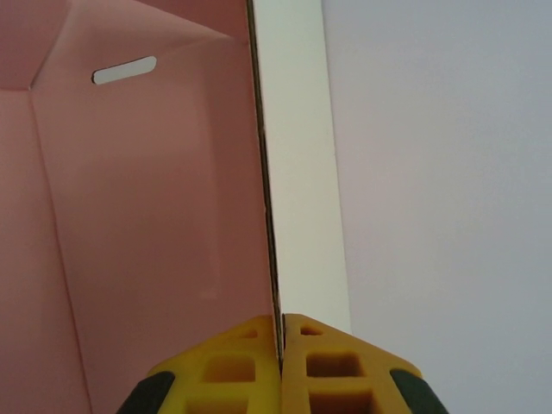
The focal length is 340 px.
### What depth would a depth sensor at the camera report for the point at 383,136? Reply in plain English.
421 mm from the camera.

### What depth would a depth sensor at the camera report for the point at 323,100? Reply in plain English.
398 mm from the camera.

### What depth would a depth sensor at the camera report for the point at 467,177? Reply in plain English.
388 mm from the camera.

### What depth would a depth sensor at the camera report for the point at 147,386? Reply in plain English.
60 mm from the camera.

